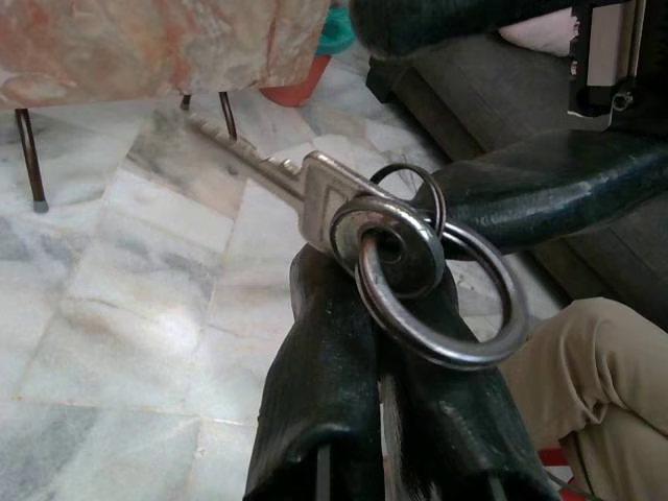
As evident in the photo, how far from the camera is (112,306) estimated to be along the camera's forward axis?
0.860 m

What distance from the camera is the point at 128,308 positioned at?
0.869 meters

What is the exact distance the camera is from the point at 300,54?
41.87 inches

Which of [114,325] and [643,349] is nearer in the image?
[643,349]

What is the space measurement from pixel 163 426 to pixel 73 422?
0.478ft

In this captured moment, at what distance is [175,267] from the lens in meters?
0.959

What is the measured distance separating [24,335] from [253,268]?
464 millimetres

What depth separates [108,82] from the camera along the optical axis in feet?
2.715

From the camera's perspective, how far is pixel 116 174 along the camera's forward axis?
105.0cm

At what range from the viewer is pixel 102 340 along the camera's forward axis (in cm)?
81.5

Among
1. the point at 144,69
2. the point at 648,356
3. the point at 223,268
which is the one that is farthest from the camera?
the point at 223,268

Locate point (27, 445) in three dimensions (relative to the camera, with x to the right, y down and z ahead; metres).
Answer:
(-0.502, 0.326, 0.685)

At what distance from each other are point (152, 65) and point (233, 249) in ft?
1.430

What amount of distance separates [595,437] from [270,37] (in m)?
0.985

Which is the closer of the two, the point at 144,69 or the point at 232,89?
the point at 144,69

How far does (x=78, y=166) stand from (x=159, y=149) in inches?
7.95

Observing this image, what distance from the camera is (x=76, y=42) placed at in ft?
2.427

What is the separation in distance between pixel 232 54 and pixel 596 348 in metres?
0.896

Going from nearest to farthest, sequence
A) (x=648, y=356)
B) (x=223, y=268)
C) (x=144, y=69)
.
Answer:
(x=648, y=356), (x=144, y=69), (x=223, y=268)

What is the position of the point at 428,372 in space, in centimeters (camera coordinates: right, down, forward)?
(1.3, 1.8, 6.1)

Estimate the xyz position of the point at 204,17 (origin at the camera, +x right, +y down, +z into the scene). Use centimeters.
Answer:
(-26.4, -45.6, 84.1)

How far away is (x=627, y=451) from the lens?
0.539 m

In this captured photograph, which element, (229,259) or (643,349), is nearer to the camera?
(643,349)
